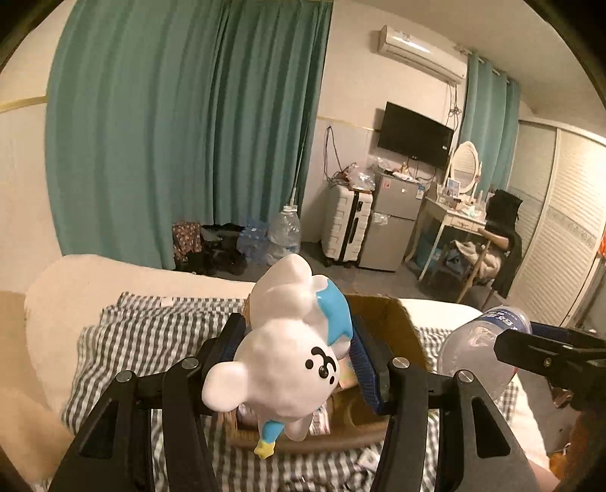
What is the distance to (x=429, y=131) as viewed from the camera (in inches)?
62.67

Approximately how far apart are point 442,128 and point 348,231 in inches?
54.34

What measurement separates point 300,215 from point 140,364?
76.34 inches

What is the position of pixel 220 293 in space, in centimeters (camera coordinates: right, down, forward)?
(-17.7, 8.3, 53.7)

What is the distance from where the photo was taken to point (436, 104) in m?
1.491

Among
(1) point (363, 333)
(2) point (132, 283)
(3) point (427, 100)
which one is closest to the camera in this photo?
(1) point (363, 333)

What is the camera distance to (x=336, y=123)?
5.623ft

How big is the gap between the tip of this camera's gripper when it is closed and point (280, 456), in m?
0.295

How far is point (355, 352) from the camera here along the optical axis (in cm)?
9.4

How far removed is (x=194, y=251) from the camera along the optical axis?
1583 millimetres

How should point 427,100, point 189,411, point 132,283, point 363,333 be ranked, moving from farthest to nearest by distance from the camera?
1. point 427,100
2. point 132,283
3. point 363,333
4. point 189,411

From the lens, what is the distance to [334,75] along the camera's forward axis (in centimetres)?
149.3

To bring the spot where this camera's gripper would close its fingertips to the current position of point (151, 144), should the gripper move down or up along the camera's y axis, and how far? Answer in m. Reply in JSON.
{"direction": "up", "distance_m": 0.663}

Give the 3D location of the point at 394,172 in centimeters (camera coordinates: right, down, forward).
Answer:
(79.5, -68.6, 162.7)

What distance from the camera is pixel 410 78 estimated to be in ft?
4.633

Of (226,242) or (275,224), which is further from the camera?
(226,242)

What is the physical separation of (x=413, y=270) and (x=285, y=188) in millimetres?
1448

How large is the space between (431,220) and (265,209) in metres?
1.558

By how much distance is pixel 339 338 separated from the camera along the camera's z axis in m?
0.086

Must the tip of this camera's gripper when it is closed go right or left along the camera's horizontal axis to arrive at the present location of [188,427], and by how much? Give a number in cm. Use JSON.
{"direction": "left", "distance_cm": 2.8}

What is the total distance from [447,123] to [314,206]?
5.190 ft

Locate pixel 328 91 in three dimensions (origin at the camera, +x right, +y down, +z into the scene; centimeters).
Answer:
(29.4, -141.3, 157.9)

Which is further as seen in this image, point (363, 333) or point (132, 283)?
point (132, 283)

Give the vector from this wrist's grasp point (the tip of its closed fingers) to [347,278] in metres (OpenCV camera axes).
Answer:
(0.424, 0.117, 1.672)

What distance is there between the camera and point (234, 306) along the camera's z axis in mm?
500

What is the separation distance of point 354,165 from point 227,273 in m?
1.304

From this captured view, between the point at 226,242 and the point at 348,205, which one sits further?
the point at 226,242
